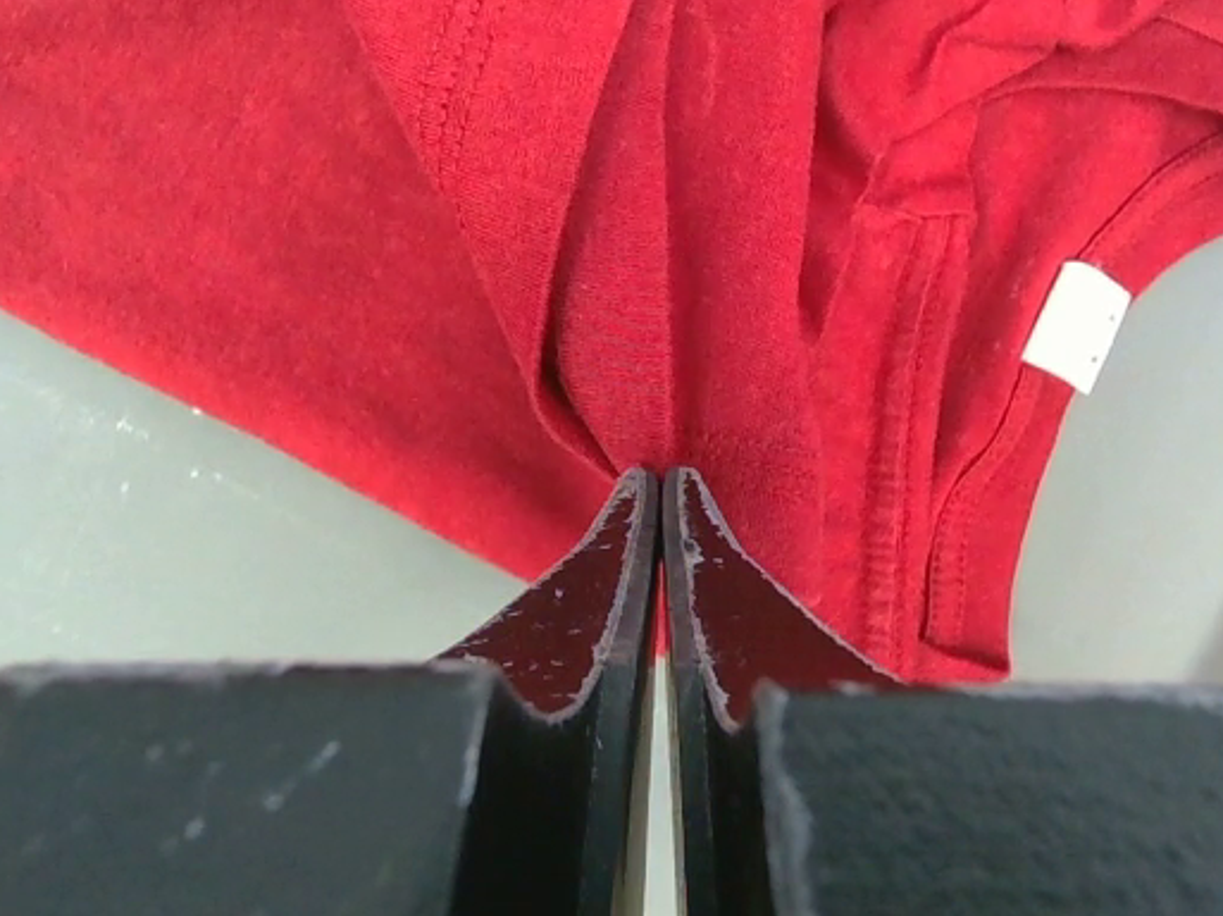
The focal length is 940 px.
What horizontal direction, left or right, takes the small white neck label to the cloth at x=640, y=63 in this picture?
Left.

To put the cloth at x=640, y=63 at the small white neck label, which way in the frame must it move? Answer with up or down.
Down.

